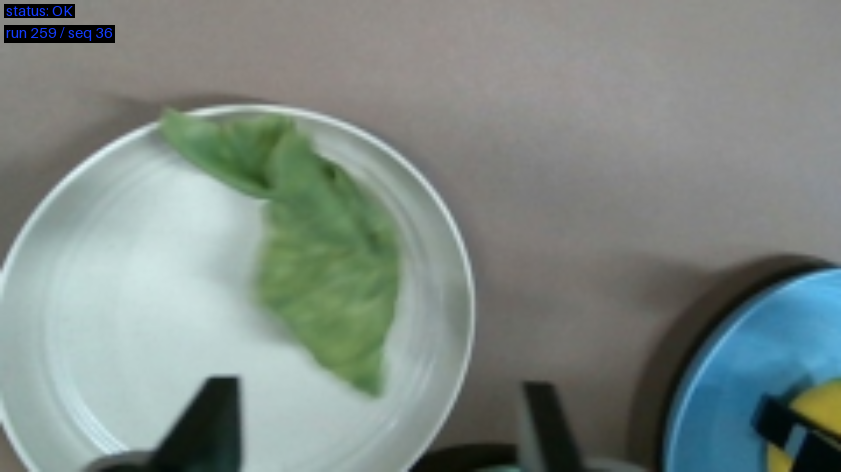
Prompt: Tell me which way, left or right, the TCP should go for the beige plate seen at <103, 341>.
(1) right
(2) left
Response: 2

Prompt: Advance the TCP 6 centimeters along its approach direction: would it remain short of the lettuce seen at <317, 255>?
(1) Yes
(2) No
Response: 1

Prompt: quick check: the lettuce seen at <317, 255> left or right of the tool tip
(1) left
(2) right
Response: 1

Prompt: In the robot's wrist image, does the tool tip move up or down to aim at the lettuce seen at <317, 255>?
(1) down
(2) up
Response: 2

